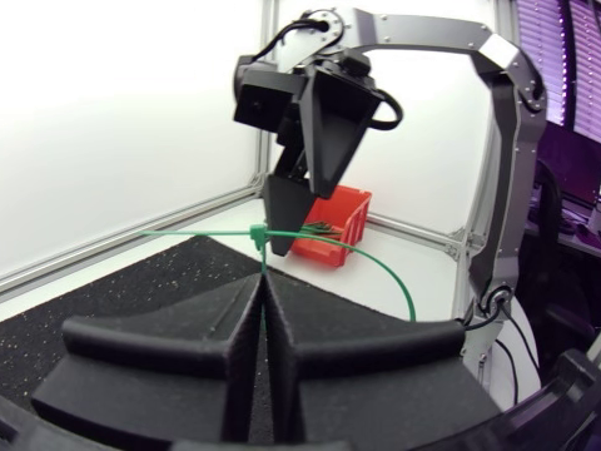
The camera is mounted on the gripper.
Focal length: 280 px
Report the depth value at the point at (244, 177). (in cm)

95.5

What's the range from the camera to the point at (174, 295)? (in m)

0.456

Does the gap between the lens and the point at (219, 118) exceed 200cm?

No

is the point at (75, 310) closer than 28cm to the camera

No

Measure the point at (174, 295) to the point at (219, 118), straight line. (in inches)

21.3

